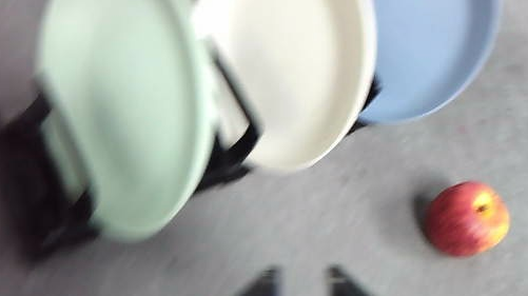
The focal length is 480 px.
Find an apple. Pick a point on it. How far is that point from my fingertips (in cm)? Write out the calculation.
Where the fingertips would meet: at (303, 281), depth ≈ 13.3 cm
Apple: at (468, 218), depth ≈ 45.8 cm
Ahead = object depth - fingertip depth = 45.8 - 13.3 = 32.5 cm
Right of the fingertips ≈ 15.7 cm
Down from the fingertips ≈ 0.5 cm
Distance = √(ahead² + right² + down²) = √(32.5² + 15.7² + 0.5²) = 36.1 cm
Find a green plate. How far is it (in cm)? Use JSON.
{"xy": [128, 90], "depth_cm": 34.8}
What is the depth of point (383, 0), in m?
0.503
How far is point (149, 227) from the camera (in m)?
0.329
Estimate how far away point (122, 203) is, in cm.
35.9
